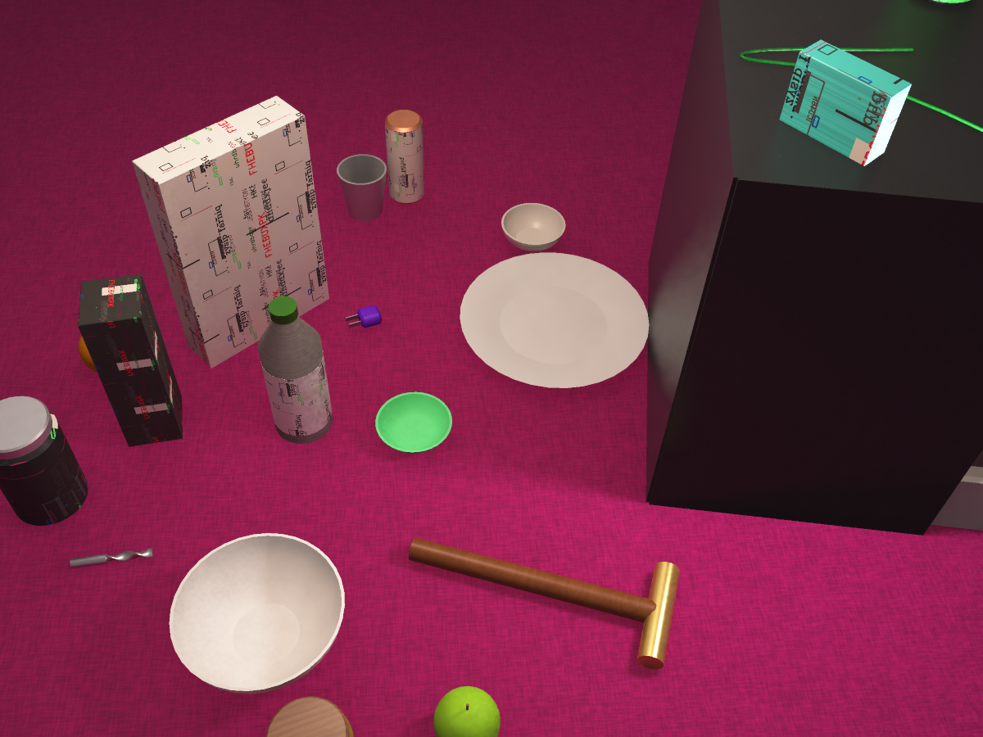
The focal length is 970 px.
Q1. How wide is the bowl seen at [414, 422] from the gripper's point of view? Give it in centimetres.
A1. About 9.1 cm, judging by the image.

Q2. I need the width of the bottle. Give it in centimetres.
A2. I'd estimate 6.8 cm.

